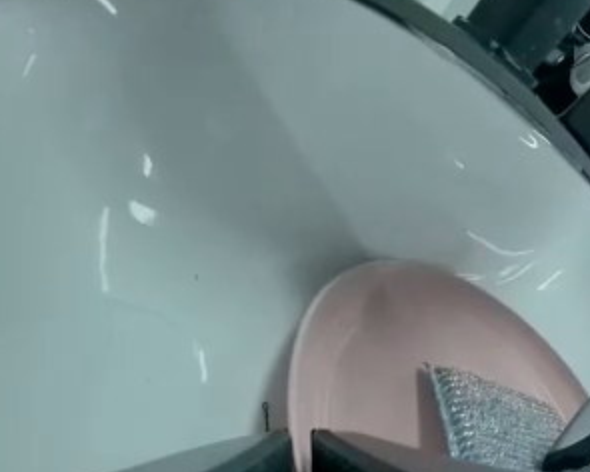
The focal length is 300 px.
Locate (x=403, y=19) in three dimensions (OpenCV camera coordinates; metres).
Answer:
(0.045, -0.094, 0.115)

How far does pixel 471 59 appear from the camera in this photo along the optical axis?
12.8cm

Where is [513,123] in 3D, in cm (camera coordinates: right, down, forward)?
(12.6, -7.0, 15.4)

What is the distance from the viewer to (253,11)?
3.83 inches

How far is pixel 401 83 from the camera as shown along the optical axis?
0.132m

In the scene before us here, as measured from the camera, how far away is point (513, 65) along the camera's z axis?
15.0 centimetres

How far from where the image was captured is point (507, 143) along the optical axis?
0.531 feet

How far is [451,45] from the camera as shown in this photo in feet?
0.403

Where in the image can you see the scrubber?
(493,417)

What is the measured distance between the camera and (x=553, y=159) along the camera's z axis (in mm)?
173

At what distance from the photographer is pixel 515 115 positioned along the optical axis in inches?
5.94
